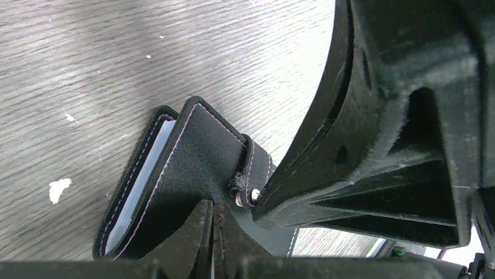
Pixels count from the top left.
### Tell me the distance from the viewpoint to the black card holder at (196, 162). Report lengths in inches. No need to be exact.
That's 6 in.

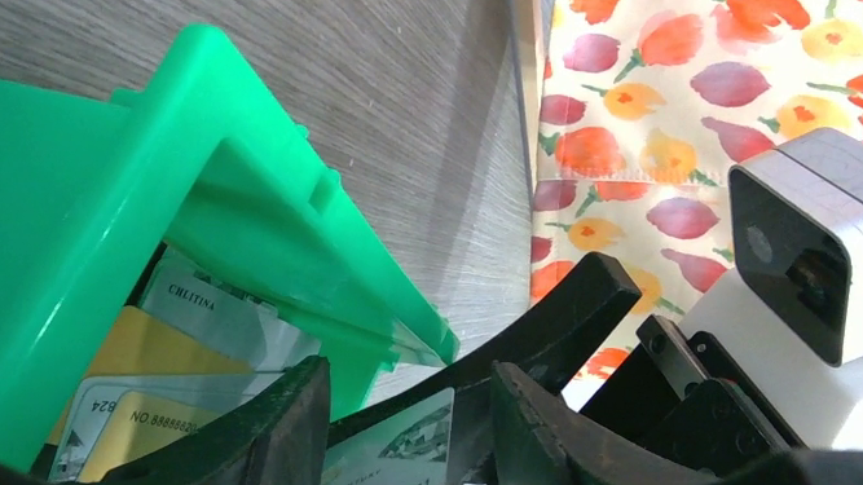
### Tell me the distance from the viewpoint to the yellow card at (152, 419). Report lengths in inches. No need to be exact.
That's 6 in.

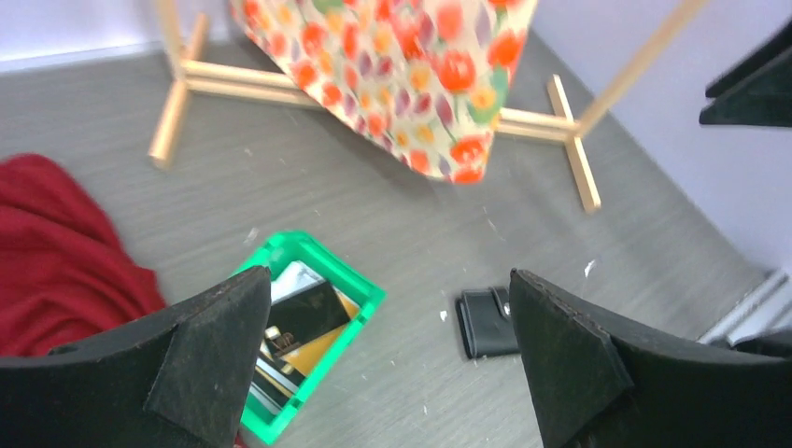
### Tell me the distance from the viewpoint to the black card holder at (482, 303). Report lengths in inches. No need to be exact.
That's 19 in.

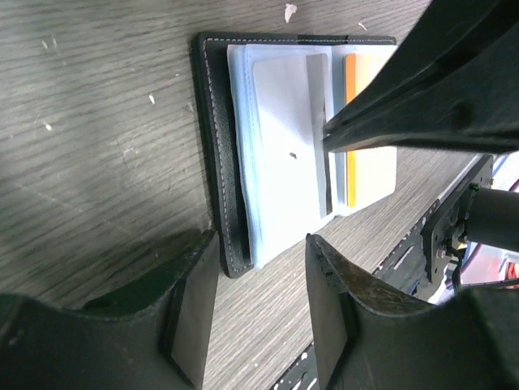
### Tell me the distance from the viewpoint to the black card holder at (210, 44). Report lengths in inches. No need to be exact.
That's 5 in.

